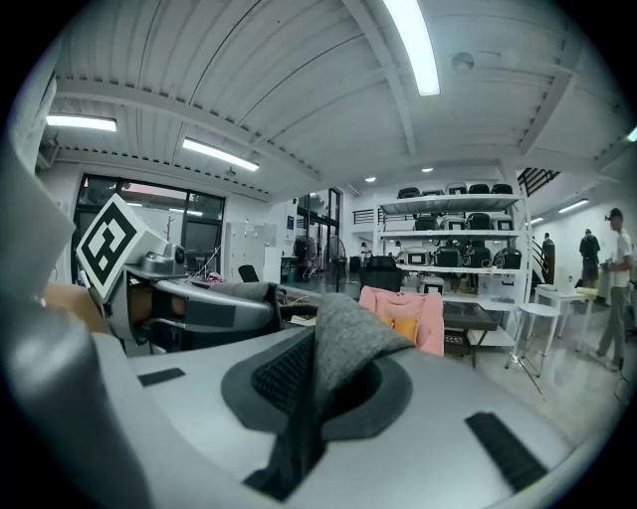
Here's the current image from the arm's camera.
Can you estimate how far the spot at pixel (259, 170) is from the spot at pixel (270, 149), in meters? Digits only. 1.00
Which object has the greater depth, the spot at pixel (259, 170) or the spot at pixel (246, 181)? spot at pixel (246, 181)
Which has the larger distance to the camera, the spot at pixel (284, 280) or the spot at pixel (340, 115)? spot at pixel (284, 280)
Any idea how far the spot at pixel (246, 181) is from the spot at pixel (340, 115), in meters? Digits only. 2.86
What distance is the spot at pixel (349, 169) from the camera at, in meters? Digits only. 2.73
